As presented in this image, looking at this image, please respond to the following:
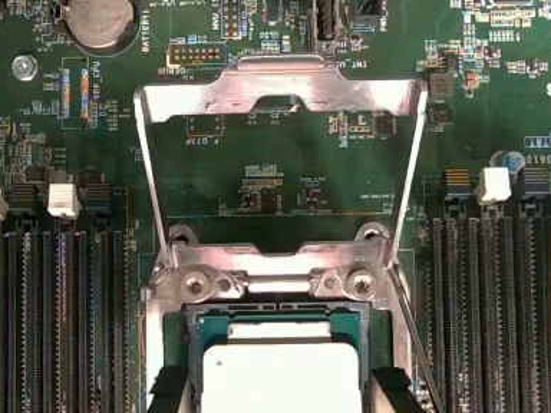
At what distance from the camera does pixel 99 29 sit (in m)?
0.159

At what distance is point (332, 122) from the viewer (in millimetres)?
167

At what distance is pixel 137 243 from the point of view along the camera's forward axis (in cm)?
16.5

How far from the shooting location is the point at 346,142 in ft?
0.548

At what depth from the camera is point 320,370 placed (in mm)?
159

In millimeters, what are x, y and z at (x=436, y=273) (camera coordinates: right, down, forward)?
(46, 19, 166)

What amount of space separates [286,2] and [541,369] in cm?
12.9

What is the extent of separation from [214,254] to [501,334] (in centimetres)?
8.4

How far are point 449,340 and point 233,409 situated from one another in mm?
64

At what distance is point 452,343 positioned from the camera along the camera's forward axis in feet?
0.542

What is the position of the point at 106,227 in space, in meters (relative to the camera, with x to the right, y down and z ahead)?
(-0.047, 0.006, 0.156)

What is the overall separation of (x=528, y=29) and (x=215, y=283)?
11.9cm

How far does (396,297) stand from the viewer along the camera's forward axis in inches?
6.53

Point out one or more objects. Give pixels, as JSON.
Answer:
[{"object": "cpu cover", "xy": [281, 86]}]

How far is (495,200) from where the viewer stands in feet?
0.502
